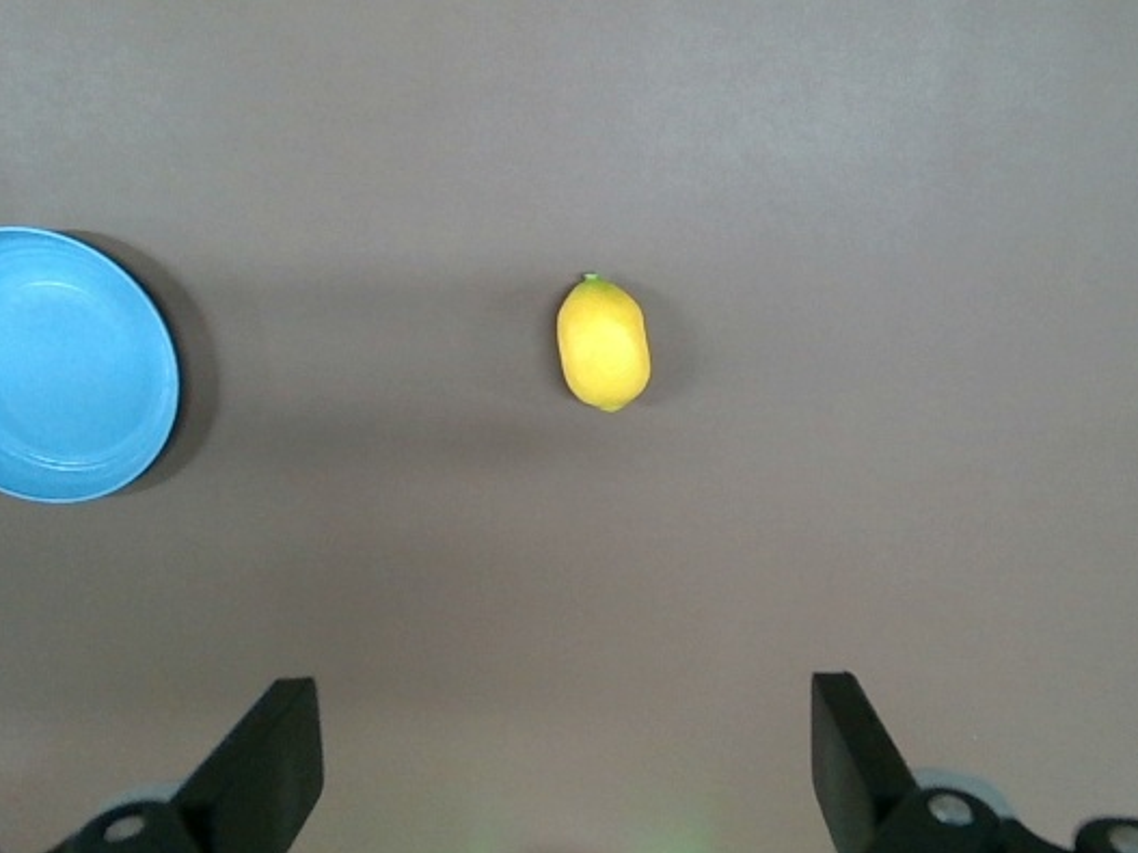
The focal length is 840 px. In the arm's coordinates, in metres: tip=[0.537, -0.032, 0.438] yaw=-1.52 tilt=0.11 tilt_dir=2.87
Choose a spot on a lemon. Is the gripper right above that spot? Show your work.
Lemon: pixel (601, 329)
Going straight down, the gripper lands at: (620, 339)
Gap right in the image ~ -0.013 m
Gap up in the image ~ 0.007 m
Image right, in the arm's axes = (cos(yaw), sin(yaw)) = (cos(-1.52), sin(-1.52)) = (0.051, -0.999)
Image up, in the arm's axes = (-sin(yaw), cos(yaw)) = (0.999, 0.051)
Move = gap right * image right + gap up * image up = -0.013 * (0.051, -0.999) + 0.007 * (0.999, 0.051) = (0.006, 0.013) m
Target = tip + move = (0.537, -0.032) + (0.006, 0.013) = (0.543, -0.019) m
Distance to move = sqrt(0.006**2 + 0.013**2) = 0.014 m
Lined up (within 0.02 m)? 0.014 < 0.02, so yes
